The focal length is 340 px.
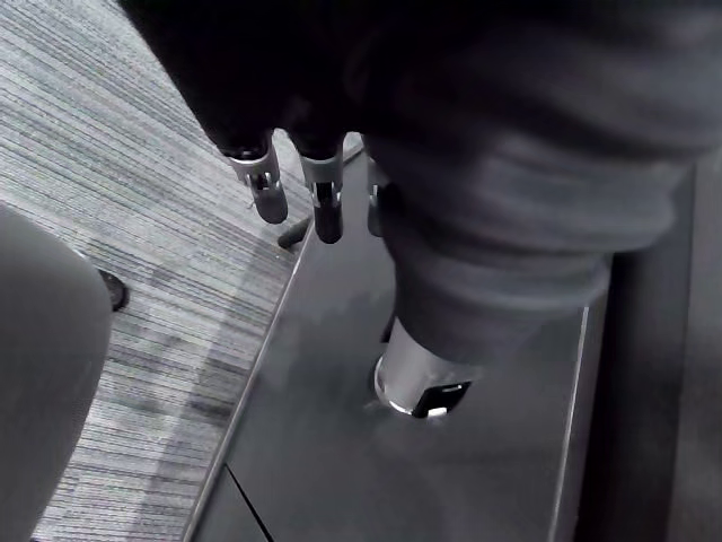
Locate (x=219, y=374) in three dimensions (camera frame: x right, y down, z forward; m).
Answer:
(-0.238, 0.144, 0.546)

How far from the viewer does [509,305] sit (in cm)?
7.9

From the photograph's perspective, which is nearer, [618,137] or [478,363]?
[618,137]

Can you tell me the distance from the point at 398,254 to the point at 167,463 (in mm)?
587

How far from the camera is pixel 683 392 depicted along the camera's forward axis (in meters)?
0.112

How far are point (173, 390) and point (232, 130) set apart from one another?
0.530 metres

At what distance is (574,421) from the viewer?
0.441 feet

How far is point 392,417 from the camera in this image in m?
0.212

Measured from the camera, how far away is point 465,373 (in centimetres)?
10.8

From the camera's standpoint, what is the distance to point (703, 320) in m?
0.115

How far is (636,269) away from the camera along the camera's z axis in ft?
0.447

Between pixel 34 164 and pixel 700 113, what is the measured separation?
0.629 metres

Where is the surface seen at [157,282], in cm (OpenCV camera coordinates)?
(-31.3, -0.1, 50.9)

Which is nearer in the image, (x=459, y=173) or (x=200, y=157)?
(x=459, y=173)

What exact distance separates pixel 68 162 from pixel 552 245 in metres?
0.605

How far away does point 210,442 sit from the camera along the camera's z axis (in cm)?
54.0

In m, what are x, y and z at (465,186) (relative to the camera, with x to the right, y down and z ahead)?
(0.017, -0.017, 0.062)

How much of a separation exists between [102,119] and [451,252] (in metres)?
0.606

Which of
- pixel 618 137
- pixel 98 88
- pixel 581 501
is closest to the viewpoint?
pixel 618 137

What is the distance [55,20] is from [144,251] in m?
0.326

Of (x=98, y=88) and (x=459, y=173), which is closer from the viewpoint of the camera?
(x=459, y=173)

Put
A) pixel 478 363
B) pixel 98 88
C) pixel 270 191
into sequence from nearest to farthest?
pixel 478 363 < pixel 270 191 < pixel 98 88

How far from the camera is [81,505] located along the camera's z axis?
45.8 centimetres
